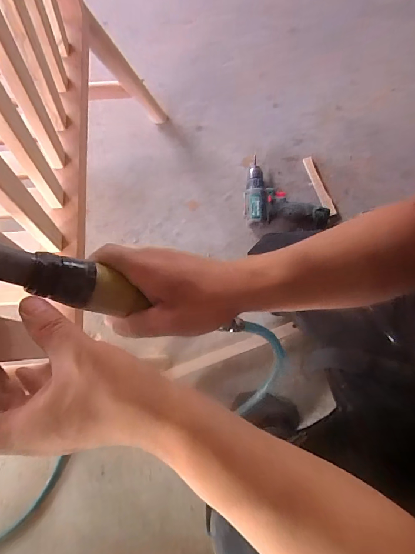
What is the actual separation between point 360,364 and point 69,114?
1.881 ft

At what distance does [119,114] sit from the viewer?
954 mm

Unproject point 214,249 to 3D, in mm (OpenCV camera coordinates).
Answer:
(17, -69, 876)

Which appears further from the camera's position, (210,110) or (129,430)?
(210,110)

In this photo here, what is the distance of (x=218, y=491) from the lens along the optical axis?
0.737ft

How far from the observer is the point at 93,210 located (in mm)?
920

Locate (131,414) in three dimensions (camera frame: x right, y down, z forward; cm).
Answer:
(-4.8, 8.7, 21.8)

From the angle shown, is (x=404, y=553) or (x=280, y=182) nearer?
(x=404, y=553)

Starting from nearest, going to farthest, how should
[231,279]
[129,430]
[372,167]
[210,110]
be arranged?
1. [129,430]
2. [231,279]
3. [372,167]
4. [210,110]

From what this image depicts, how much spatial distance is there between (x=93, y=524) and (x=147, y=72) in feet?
3.772

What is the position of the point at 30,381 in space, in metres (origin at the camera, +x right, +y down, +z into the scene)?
(-0.151, 0.090, 0.294)

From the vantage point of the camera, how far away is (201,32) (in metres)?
1.000

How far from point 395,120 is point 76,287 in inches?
36.63

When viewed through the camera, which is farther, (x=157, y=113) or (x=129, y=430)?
(x=157, y=113)

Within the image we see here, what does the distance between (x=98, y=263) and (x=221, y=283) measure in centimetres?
10.9

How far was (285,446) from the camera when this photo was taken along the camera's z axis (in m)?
0.271

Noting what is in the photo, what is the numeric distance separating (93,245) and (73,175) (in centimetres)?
36.2

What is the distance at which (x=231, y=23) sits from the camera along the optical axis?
3.316 feet

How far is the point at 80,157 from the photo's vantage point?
1.813 ft

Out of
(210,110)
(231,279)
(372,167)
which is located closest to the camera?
(231,279)

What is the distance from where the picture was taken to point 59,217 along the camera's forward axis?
0.515 meters

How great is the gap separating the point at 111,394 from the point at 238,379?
591 mm

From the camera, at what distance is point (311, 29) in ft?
3.113
